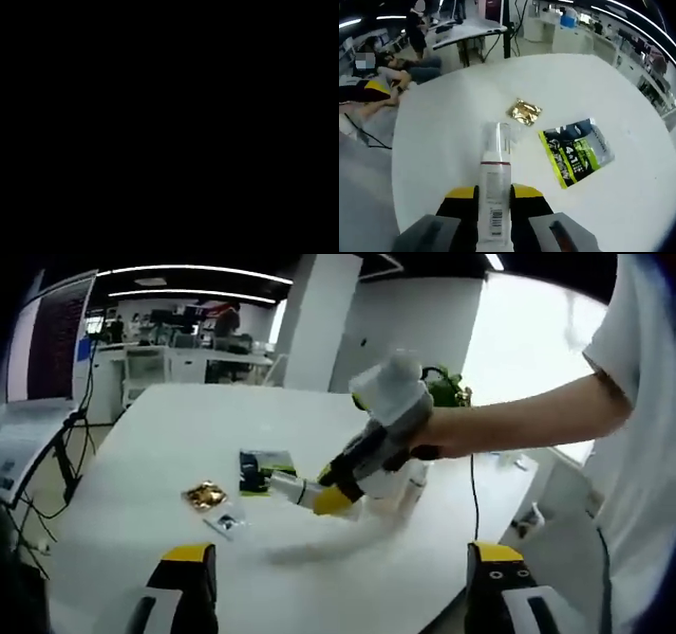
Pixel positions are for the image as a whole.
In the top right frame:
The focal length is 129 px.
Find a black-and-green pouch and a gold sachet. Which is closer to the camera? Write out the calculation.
Black-and-green pouch: at (576, 151), depth: about 21.0 cm
Gold sachet: at (524, 111), depth: about 27.9 cm
Compare the depths: 21.0 < 27.9
Closer: black-and-green pouch
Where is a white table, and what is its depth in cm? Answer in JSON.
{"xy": [443, 140], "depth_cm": 24.7}
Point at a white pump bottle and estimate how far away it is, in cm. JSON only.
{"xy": [494, 192], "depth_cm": 10.0}
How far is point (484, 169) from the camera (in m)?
0.11
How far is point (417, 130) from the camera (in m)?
0.27
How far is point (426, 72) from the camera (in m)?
1.03
